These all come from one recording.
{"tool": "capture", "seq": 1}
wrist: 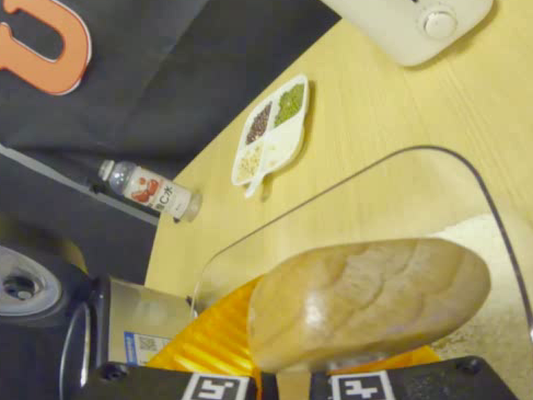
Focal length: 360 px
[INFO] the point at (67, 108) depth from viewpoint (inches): 30.0
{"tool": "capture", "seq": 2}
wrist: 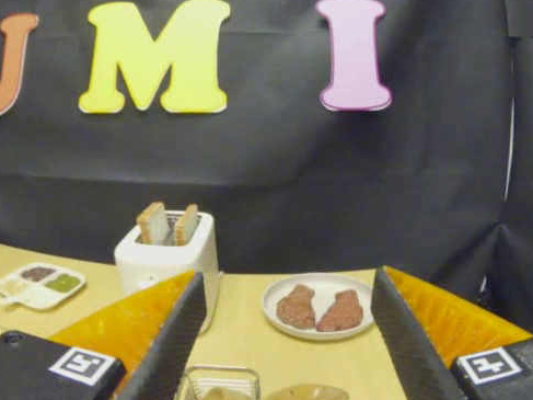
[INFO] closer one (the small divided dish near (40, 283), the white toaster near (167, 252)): white toaster
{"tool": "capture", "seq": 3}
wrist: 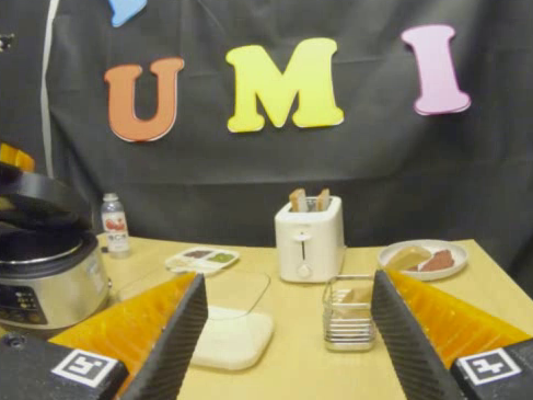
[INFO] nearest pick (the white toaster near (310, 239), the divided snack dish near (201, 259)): white toaster
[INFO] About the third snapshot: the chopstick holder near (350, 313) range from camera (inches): 18.2
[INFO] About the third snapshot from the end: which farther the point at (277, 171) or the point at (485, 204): point at (277, 171)
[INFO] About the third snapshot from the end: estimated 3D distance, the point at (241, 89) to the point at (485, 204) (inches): 23.8
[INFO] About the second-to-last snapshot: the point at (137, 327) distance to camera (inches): 4.3
